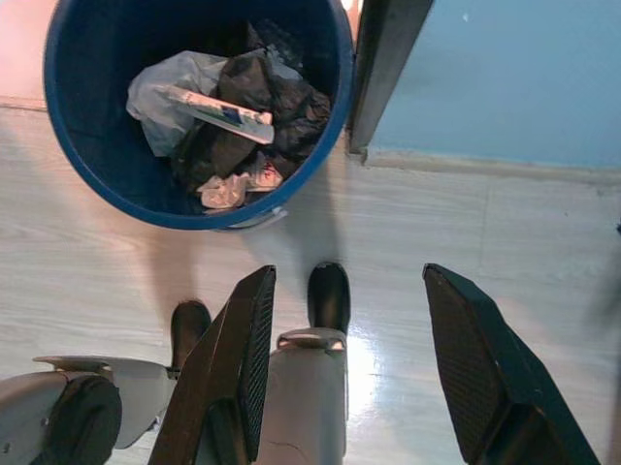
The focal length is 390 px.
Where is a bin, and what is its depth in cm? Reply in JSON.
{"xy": [102, 41], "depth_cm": 41.2}
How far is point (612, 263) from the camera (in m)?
0.622
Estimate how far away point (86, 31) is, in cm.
39.0
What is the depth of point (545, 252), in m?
0.632
